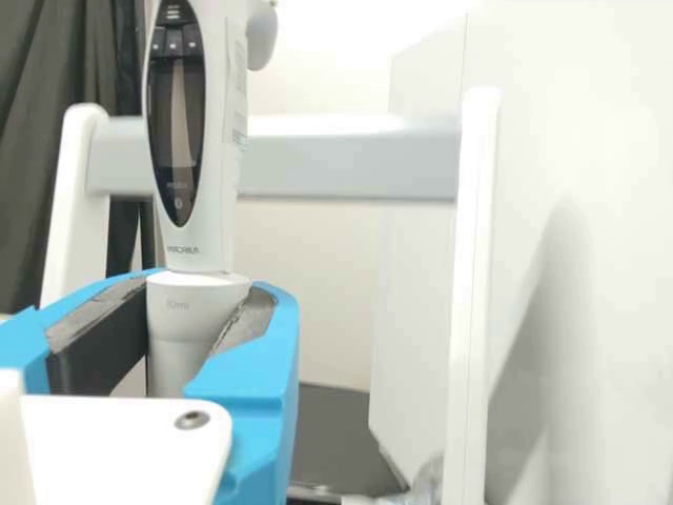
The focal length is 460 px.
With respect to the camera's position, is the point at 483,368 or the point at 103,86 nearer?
the point at 483,368

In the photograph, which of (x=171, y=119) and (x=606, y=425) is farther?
(x=606, y=425)

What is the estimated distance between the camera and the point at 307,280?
3.640ft

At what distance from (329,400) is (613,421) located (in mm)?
520

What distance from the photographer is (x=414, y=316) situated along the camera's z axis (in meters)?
0.467

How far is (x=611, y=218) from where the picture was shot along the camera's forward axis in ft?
0.833

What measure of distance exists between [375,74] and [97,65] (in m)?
0.659

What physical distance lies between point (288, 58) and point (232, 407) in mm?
1119

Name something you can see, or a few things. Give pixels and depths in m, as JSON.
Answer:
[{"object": "pipette", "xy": [218, 117], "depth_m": 0.114}]

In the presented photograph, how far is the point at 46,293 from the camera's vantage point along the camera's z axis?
1.031 ft

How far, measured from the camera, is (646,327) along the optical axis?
23.7 cm

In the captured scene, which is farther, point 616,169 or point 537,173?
point 537,173

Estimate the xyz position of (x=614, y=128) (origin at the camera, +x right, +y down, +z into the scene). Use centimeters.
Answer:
(14.8, -6.7, 25.1)

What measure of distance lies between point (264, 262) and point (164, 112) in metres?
1.027

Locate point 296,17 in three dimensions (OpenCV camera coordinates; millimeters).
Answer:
(-103, -540, 1062)

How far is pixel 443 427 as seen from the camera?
16.22 inches

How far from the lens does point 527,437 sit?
0.318 meters

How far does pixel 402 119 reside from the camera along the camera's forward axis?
269mm
